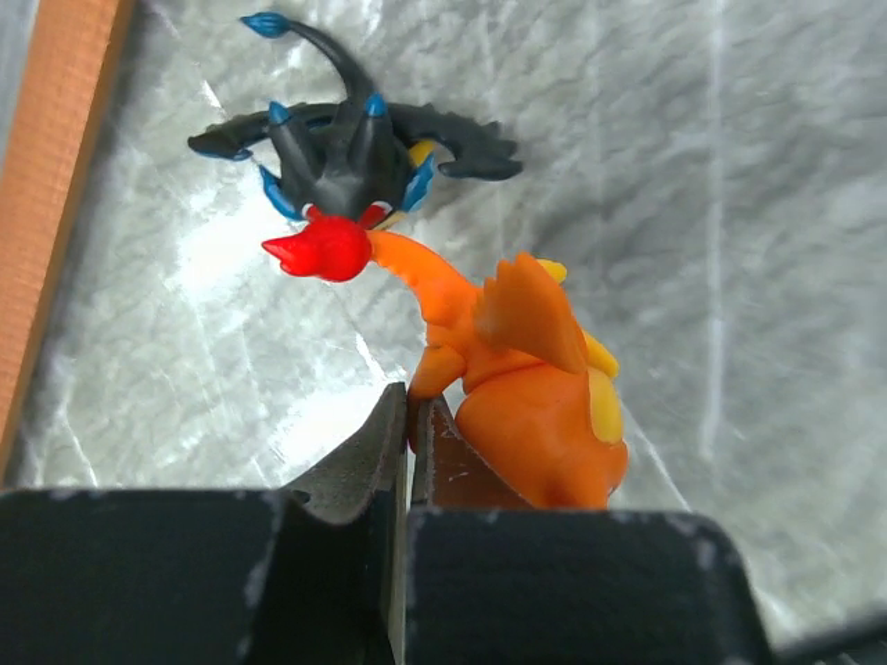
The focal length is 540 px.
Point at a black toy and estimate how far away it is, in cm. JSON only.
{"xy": [355, 155], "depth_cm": 13.0}
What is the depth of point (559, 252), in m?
0.20
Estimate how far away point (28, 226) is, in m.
0.17
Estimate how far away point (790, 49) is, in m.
0.17
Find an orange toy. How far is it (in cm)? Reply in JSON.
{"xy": [541, 414], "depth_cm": 11.0}
